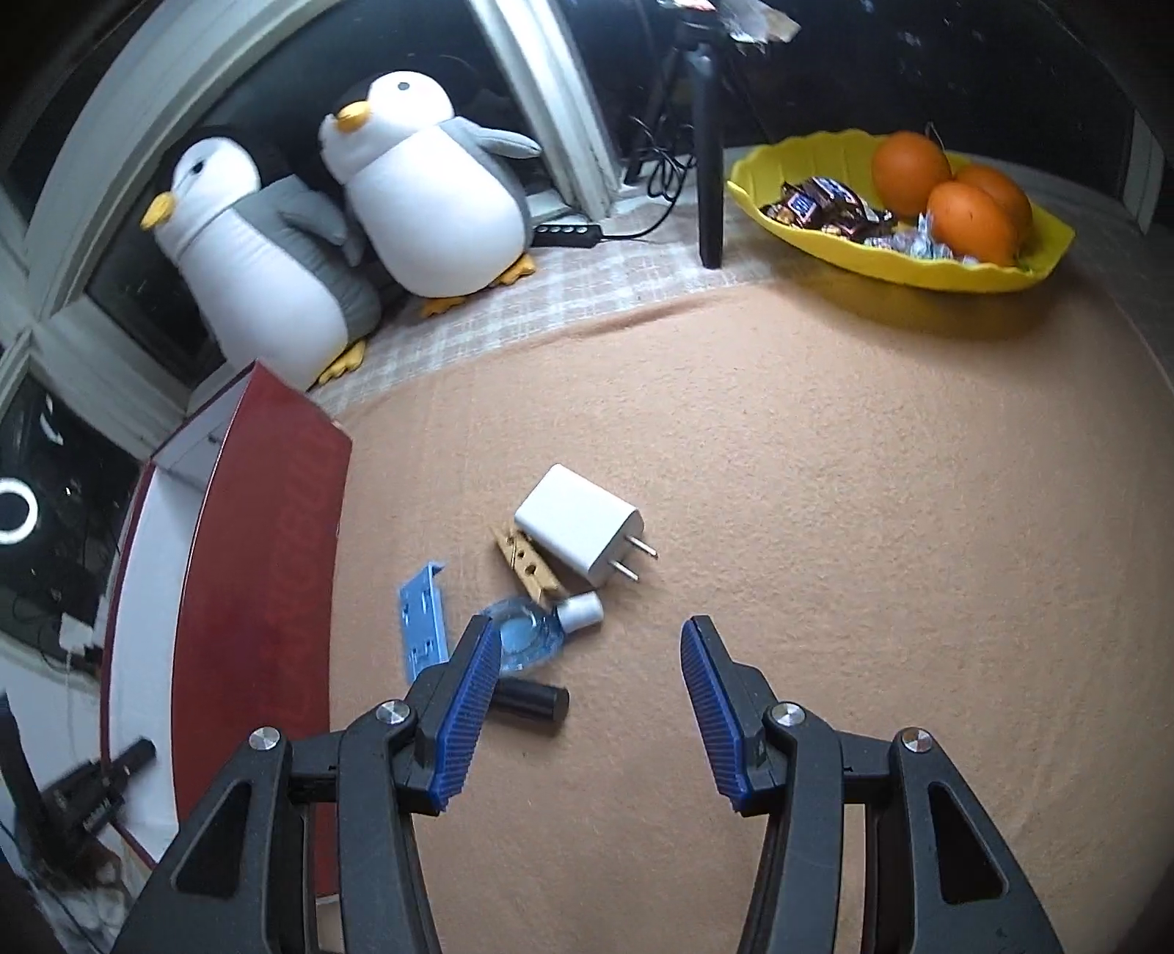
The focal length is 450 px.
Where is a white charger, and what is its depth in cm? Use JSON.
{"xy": [572, 518], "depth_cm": 19.1}
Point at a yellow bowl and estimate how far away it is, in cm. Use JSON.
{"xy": [939, 273], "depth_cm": 16.7}
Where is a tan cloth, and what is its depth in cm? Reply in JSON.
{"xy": [931, 531], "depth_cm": 16.0}
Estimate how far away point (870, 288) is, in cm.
22.4
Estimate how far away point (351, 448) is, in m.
0.297
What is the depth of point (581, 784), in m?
0.162
